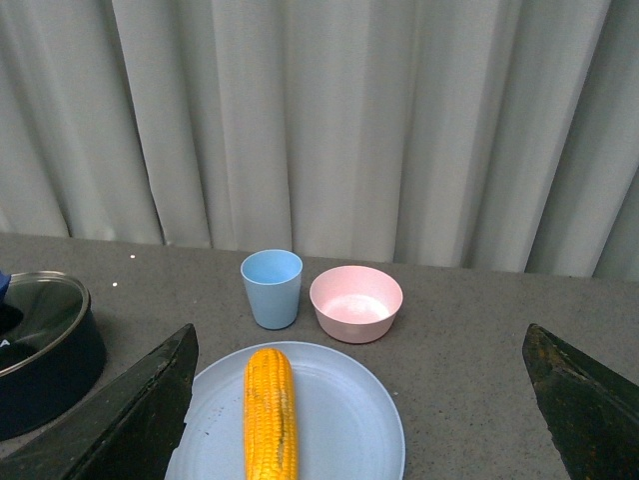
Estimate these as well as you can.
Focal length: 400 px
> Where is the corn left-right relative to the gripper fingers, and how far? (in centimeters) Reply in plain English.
5.5 cm to the left to line up with the corn.
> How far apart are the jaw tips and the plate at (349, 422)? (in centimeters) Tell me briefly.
My estimate: 33.2 cm.
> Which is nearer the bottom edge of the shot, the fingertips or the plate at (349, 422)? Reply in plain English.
The plate at (349, 422) is closer to the bottom edge than the fingertips.
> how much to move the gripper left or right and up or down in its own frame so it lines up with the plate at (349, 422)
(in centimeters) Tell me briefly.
Go 2.1 cm to the right and 28.0 cm down.
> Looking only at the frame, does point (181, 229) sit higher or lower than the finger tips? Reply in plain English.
Point (181, 229) is higher in the frame.
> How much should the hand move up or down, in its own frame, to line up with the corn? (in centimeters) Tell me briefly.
Target offset 23.4 cm down.
